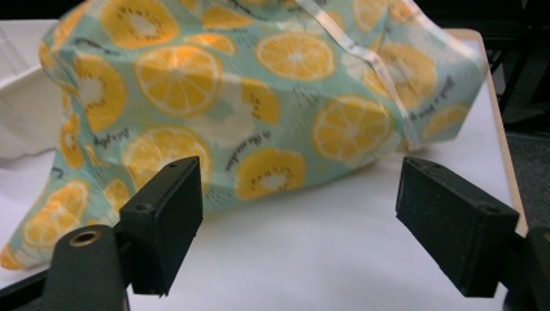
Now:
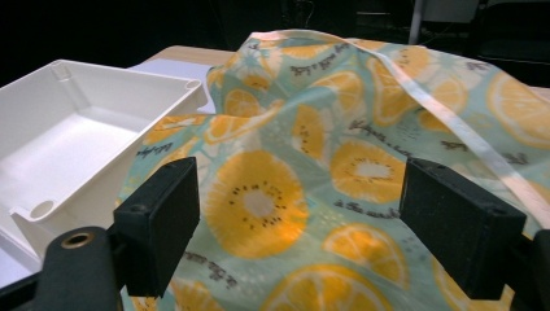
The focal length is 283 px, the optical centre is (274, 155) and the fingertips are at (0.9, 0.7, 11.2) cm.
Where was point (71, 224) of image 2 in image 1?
[11, 115]
